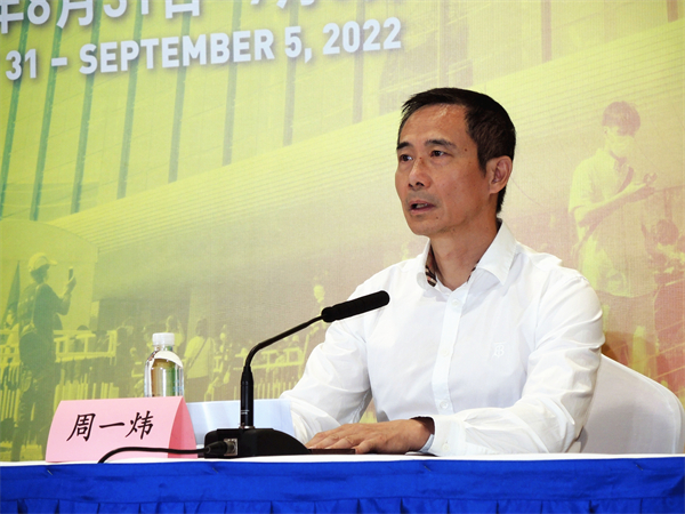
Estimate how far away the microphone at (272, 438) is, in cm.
446.6
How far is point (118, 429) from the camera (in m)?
4.395
